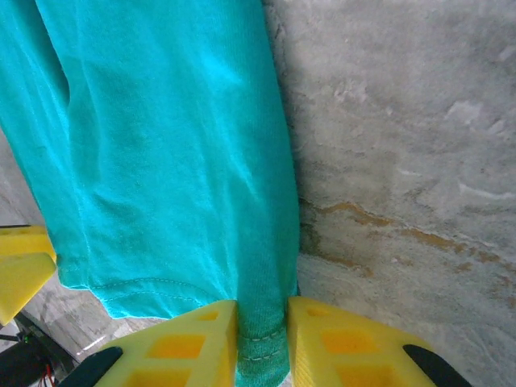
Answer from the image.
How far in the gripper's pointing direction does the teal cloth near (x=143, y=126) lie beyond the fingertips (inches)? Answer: That'd be 1.7 inches.
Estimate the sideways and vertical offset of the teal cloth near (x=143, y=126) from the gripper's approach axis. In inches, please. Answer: Shift 1.7 inches left and 1.8 inches up.
